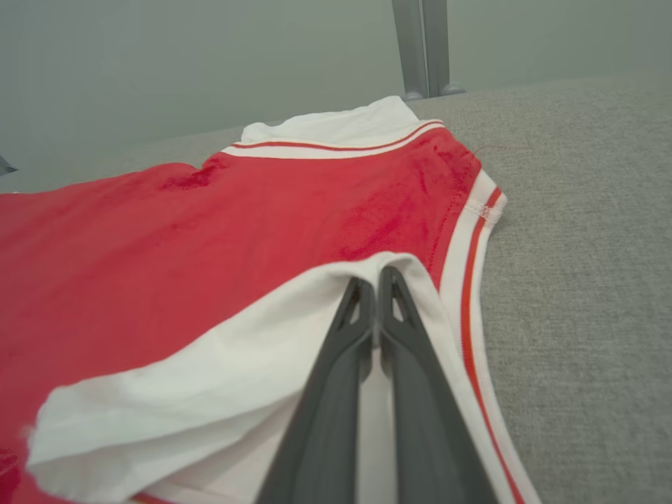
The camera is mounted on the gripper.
- How far into the scene is the point at (565, 213), counting from the camera? Reply in plain English.
- Its depth is about 15.2 cm.
- How far into the scene is the point at (286, 222), counting from the camera? Reply in plain English.
- Its depth is about 18.9 cm.
- How far into the scene is the point at (307, 227), counting from the camera? Reply in plain English.
- Its depth is about 18.1 cm.
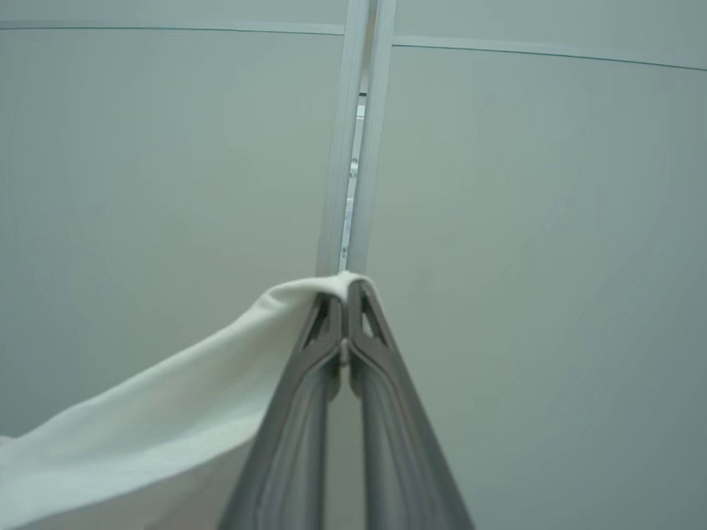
- How far into the scene is the vertical wall joint at (354, 148), counting from the camera? Reply in plain English.
- Its depth is about 60.0 cm.
- How far into the scene is the point at (359, 213), counting from the camera? Reply in plain English.
- Its depth is about 59.5 cm.
- How far into the scene is the point at (40, 254), counting from the camera? Reply in plain English.
- Its depth is about 59.4 cm.
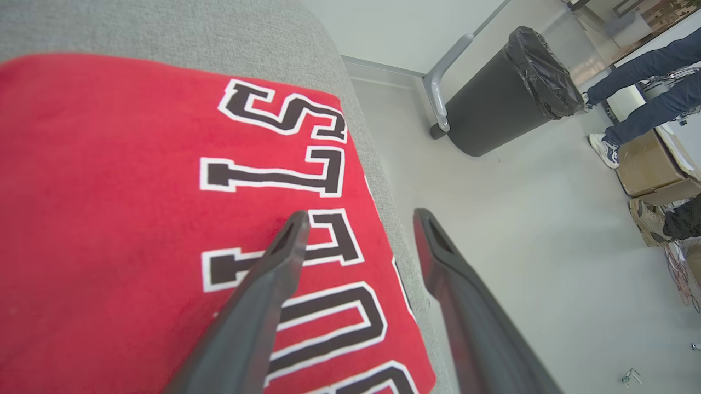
- How far into the scene is the garment at (137, 192), counting from the camera? Reply in plain English.
- Its depth is about 8.1 cm.
- How far into the scene is the grey cushion at (165, 21), counting from the camera? Reply in plain English.
- Its depth is about 18.1 cm.
- How far into the scene is the point at (256, 83), counting from the camera? Reply in plain English.
- Its depth is about 12.2 cm.
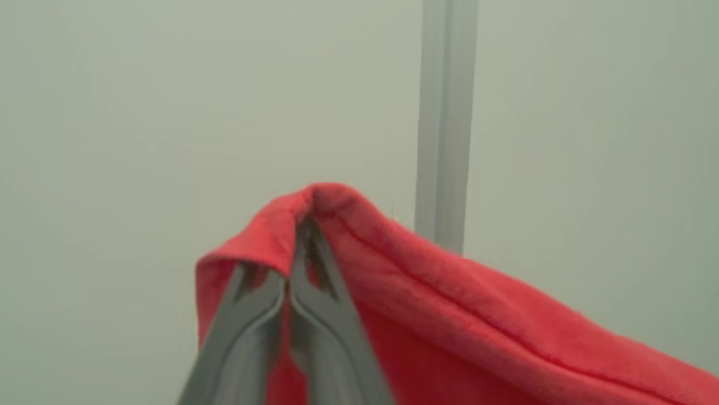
- How far into the scene is the point at (607, 84), counting from the camera? Reply in plain English.
- Its depth is about 65.7 cm.
- How far into the scene is the point at (533, 273), counting from the camera? Reply in plain English.
- Its depth is about 67.8 cm.
- How far into the scene is the point at (141, 240), counting from the camera? Reply in plain English.
- Its depth is about 46.8 cm.
